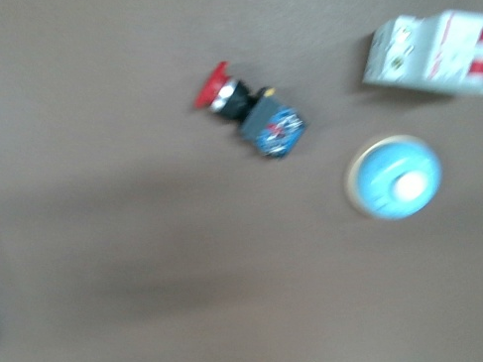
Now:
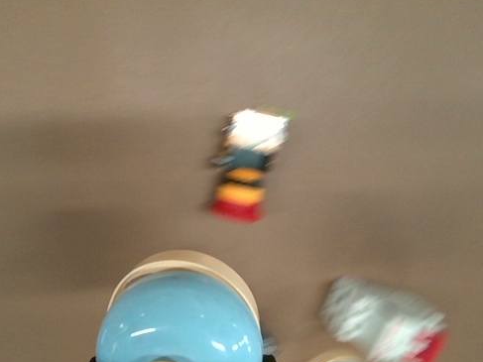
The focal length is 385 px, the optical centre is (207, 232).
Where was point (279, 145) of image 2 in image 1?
out of view
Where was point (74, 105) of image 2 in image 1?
out of view
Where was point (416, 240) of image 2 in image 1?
out of view
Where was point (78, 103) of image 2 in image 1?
out of view
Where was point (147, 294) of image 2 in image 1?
moved
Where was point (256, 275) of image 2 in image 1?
[273, 42]
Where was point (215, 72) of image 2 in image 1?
out of view
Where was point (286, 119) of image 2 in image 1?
out of view
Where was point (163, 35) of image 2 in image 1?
out of view
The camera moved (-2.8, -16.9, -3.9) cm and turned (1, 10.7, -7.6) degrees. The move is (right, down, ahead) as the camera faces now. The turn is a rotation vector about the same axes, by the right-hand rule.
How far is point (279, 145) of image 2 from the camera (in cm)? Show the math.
Same point in image 1: out of view, so can't triangulate
Depth: about 29.7 cm
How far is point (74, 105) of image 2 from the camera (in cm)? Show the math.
Same point in image 1: out of view, so can't triangulate
Depth: about 27.4 cm
